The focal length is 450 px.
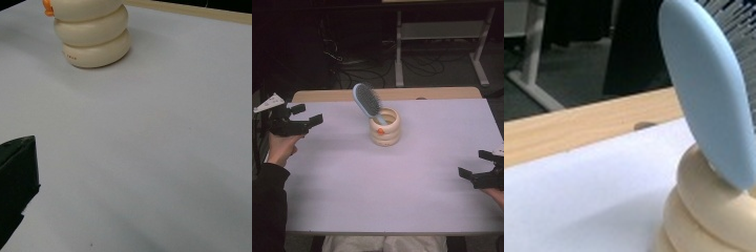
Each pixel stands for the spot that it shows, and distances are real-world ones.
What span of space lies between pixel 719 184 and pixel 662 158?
0.205 m

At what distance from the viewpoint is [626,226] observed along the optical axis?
36.3 cm

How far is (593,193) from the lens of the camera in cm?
39.0

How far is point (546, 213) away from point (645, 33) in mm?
1347

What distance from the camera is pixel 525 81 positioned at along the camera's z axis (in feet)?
6.343

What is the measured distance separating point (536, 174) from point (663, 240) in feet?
0.462

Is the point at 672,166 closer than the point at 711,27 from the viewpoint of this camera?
No

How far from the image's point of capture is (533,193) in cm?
37.0

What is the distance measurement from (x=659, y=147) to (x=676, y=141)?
3.0 cm

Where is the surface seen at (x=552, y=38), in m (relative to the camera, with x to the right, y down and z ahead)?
(-0.417, -0.466, 2.413)

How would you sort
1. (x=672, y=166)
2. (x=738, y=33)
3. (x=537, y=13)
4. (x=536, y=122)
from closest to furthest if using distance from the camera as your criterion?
(x=738, y=33), (x=672, y=166), (x=536, y=122), (x=537, y=13)

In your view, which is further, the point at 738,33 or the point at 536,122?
the point at 536,122

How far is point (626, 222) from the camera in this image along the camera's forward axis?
1.202ft

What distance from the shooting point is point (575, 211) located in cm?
36.2

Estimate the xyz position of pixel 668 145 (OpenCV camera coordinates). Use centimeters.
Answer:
(4.1, 2.2, 49.5)

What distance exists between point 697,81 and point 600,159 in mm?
232

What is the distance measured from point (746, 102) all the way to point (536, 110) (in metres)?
1.676

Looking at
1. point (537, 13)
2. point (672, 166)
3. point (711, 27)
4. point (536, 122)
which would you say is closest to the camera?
point (711, 27)

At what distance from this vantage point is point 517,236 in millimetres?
322

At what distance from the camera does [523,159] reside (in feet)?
1.441

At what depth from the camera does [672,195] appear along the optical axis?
30.8cm

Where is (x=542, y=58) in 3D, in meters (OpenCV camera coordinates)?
(-0.452, -0.341, 2.302)
